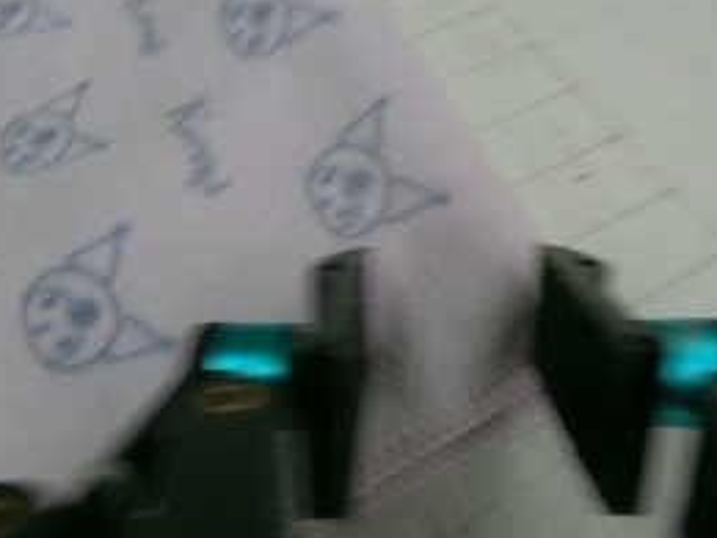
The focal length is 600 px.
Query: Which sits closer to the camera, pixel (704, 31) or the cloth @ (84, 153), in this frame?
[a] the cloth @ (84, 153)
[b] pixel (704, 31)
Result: [a] the cloth @ (84, 153)
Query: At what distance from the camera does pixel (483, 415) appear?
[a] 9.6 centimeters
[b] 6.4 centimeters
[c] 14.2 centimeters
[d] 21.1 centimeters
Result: [a] 9.6 centimeters
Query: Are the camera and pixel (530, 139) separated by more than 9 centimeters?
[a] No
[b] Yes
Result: [b] Yes
